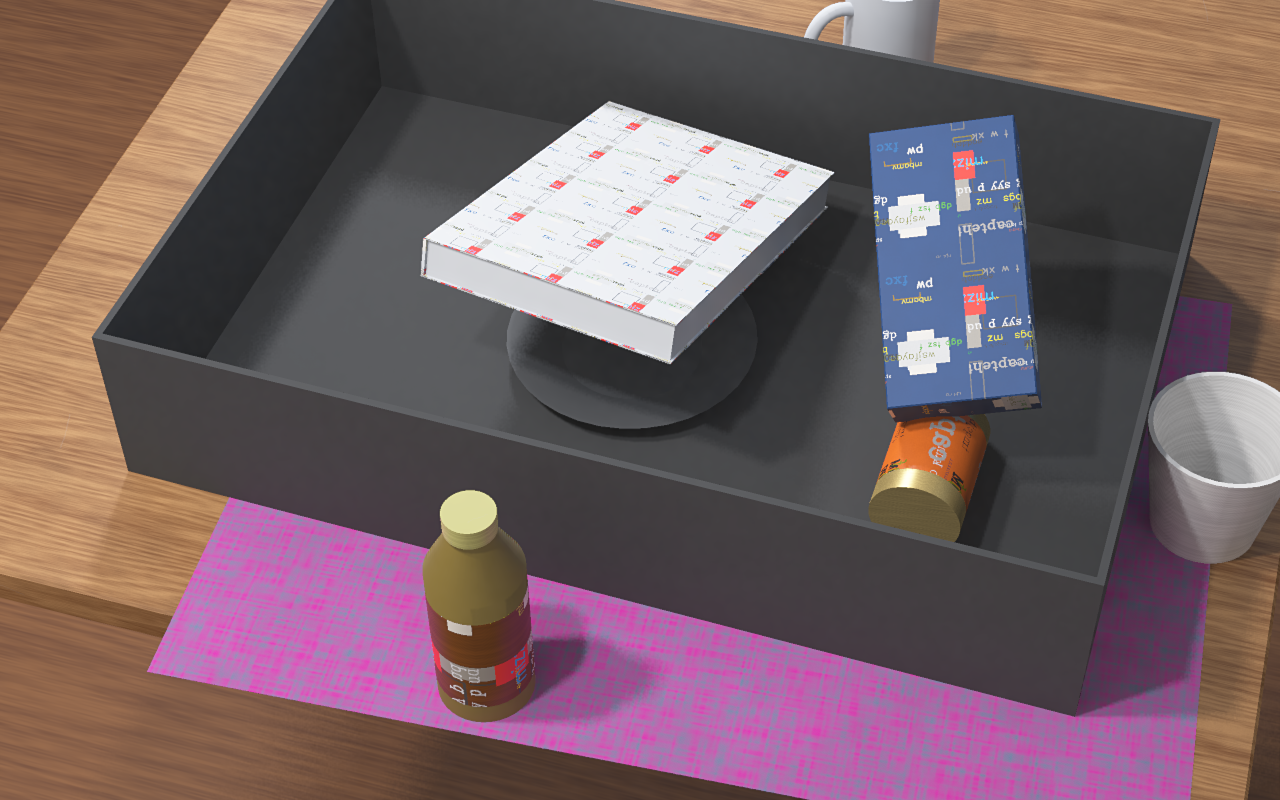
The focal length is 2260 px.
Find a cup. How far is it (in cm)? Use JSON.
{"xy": [1215, 447], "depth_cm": 137.5}
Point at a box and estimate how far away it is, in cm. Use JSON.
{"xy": [954, 270], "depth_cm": 134.9}
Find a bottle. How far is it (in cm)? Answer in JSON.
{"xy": [930, 475], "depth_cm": 132.8}
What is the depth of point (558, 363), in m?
1.463
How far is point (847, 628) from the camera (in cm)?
129.1
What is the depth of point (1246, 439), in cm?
136.2
